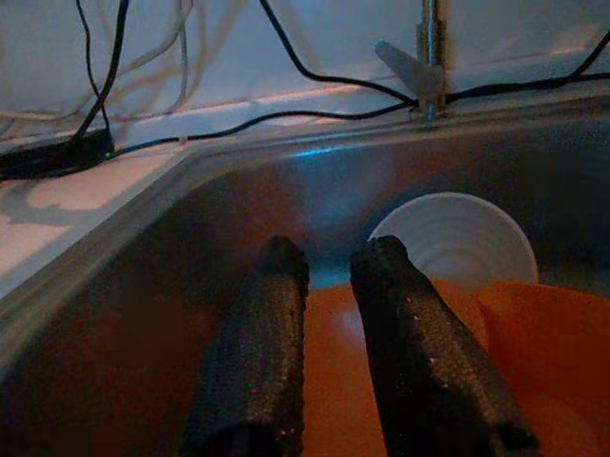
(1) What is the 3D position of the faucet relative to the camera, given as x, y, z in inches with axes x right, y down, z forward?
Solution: 4.4, -5.6, 14.1
